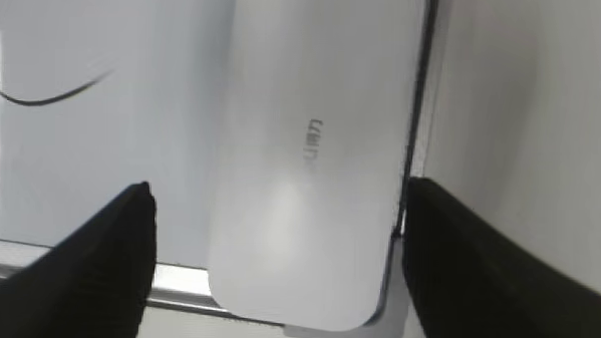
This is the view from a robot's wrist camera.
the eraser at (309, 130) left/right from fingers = 11 mm right
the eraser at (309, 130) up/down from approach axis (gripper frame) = 2 mm up
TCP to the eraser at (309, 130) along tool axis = 41 mm
